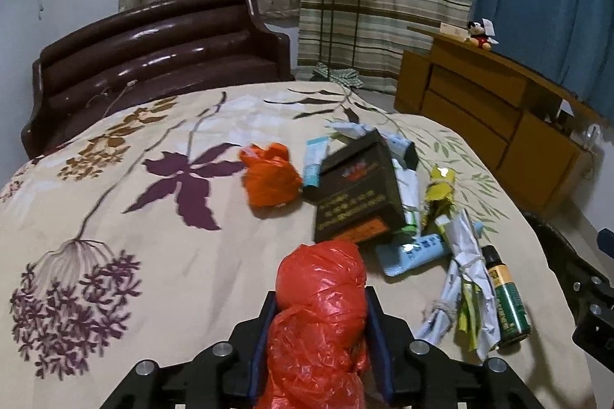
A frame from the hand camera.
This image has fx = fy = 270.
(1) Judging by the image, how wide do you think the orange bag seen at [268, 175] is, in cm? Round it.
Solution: Close to 4 centimetres.
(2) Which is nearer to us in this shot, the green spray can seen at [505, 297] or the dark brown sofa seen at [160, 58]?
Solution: The green spray can is the nearer one.
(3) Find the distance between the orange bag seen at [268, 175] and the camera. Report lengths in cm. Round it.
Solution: 18 centimetres or so.
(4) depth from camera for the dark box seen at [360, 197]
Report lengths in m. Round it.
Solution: I'd say 0.16 metres.
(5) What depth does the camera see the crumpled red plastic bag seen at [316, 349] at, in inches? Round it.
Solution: It's 3 inches away.
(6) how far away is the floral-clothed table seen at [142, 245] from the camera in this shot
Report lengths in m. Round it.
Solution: The depth is 0.16 metres.
